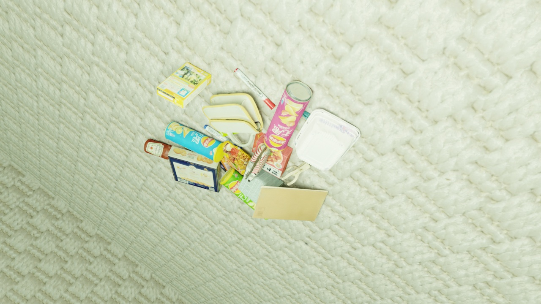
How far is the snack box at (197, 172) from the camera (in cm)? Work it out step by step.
Edges: (168, 159), (221, 174)
Actual size ≈ 19.7 cm
Apparent size = √((221 − 168)² + (174 − 159)²) = 55 px
Focal length ≈ 390 px
Depth = focal length × actual size / apparent size = 390 × 19.7 / 55 = 139.7 cm
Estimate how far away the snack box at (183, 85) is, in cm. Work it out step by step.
Edges: (167, 100), (199, 68)
Actual size ≈ 12.7 cm
Apparent size = √((199 − 167)² + (100 − 68)²) = 45 px
Depth = focal length × actual size / apparent size = 390 × 12.7 / 45 = 110.1 cm
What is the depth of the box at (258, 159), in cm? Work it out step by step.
Edges: (266, 144), (246, 180)
Actual size ≈ 12.0 cm
Apparent size = √((266 − 246)² + (180 − 144)²) = 41 px
Depth = focal length × actual size / apparent size = 390 × 12.0 / 41 = 114.1 cm
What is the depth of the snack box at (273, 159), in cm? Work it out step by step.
Edges: (252, 145), (287, 164)
Actual size ≈ 12.0 cm
Apparent size = √((287 − 252)² + (164 − 145)²) = 40 px
Depth = focal length × actual size / apparent size = 390 × 12.0 / 40 = 117.0 cm
